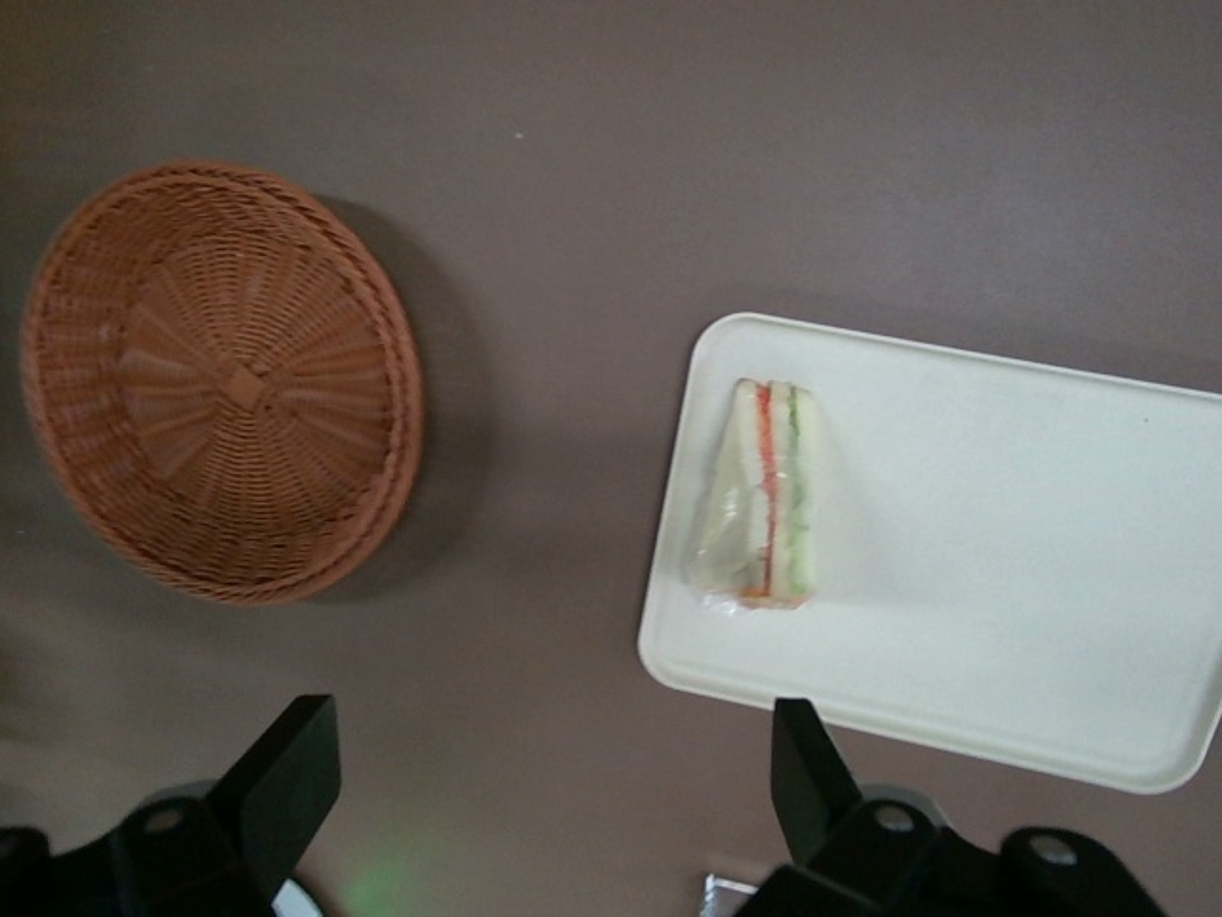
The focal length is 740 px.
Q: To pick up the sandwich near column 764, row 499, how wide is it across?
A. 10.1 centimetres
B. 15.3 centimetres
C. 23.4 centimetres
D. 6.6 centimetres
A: D
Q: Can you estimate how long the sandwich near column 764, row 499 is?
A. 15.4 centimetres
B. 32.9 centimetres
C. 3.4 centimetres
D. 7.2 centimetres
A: A
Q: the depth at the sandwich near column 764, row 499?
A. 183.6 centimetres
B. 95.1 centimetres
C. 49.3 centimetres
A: C
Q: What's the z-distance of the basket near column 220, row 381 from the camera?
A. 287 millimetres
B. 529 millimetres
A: B
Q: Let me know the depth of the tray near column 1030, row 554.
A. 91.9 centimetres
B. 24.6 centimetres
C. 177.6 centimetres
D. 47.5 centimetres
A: D
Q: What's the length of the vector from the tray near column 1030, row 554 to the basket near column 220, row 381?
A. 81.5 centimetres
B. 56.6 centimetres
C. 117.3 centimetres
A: B
